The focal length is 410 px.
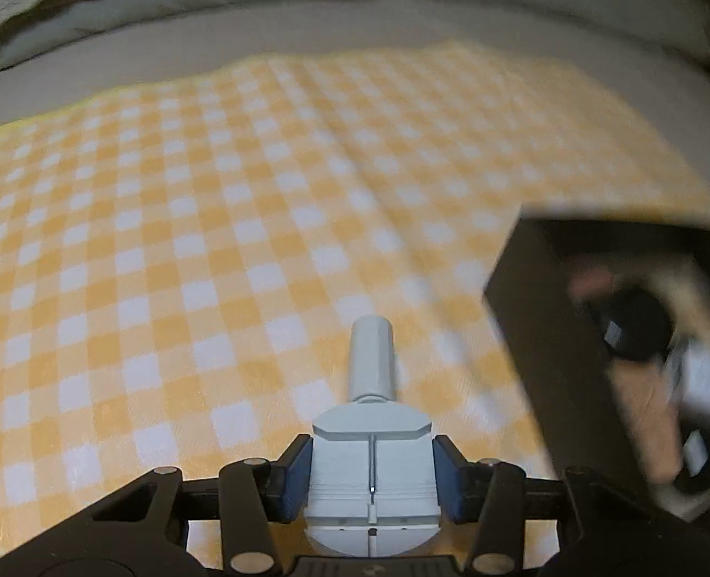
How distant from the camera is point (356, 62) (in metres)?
0.409

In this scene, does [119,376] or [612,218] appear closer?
[119,376]

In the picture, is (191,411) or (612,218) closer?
(191,411)

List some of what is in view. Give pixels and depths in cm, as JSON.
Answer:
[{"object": "black box", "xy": [534, 343], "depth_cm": 19.0}, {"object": "yellow checked cloth", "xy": [210, 278], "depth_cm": 22.2}]

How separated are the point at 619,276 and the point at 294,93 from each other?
308 millimetres

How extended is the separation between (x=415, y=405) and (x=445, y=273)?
87 mm

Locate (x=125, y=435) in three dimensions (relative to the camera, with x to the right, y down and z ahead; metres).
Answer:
(-0.106, 0.063, 0.158)

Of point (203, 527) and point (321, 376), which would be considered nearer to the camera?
point (203, 527)

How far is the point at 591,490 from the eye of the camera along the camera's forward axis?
0.071 m

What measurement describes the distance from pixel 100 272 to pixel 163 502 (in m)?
0.189

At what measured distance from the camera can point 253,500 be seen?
7.6cm

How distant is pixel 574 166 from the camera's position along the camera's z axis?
32.8cm

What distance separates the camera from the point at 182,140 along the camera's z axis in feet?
0.985

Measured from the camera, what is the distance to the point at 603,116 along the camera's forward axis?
0.418 meters

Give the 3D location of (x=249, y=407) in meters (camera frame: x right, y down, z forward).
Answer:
(-0.049, 0.054, 0.179)

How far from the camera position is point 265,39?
450 mm

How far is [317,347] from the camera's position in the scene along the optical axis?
20.3 centimetres

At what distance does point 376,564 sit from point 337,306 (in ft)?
0.555
